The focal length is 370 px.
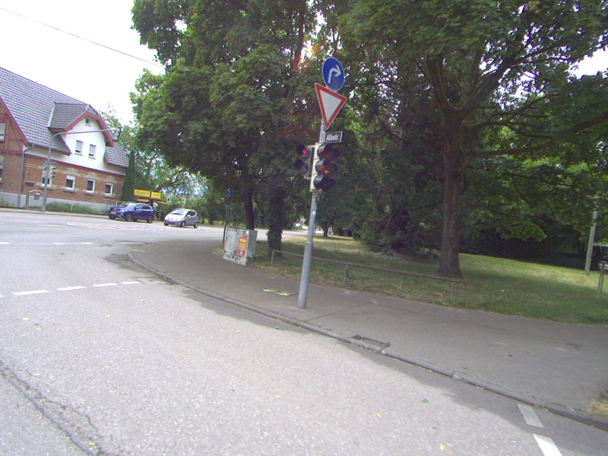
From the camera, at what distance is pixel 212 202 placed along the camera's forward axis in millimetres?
51097

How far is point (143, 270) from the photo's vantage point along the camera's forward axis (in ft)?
32.5

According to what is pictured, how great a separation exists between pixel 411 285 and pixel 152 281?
21.7 ft

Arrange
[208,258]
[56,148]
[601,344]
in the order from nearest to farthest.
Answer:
[601,344] < [208,258] < [56,148]

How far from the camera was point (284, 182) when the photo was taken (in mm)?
10577

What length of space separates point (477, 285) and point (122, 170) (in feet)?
118

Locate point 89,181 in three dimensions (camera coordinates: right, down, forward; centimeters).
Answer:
(-1963, -407, 3525)

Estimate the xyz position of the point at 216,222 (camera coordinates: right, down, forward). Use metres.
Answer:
(-12.97, -0.79, 56.05)

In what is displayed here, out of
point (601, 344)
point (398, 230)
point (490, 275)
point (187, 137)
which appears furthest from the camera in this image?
point (398, 230)

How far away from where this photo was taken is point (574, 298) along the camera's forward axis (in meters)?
11.6

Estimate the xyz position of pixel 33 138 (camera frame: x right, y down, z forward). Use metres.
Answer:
(-19.80, -6.27, 28.35)

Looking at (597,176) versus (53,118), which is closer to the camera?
(597,176)

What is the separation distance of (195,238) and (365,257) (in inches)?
409

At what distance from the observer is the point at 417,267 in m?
16.7

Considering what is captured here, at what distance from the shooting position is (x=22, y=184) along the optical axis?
29045mm

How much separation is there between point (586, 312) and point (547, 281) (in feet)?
25.8

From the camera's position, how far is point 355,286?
9.85 meters

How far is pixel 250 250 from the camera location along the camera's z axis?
39.5 ft

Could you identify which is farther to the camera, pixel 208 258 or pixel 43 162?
pixel 43 162

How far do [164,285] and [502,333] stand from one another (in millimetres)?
6866

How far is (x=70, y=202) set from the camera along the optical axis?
32.9 m

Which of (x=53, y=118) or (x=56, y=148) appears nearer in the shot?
(x=56, y=148)

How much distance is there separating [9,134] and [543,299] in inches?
1411
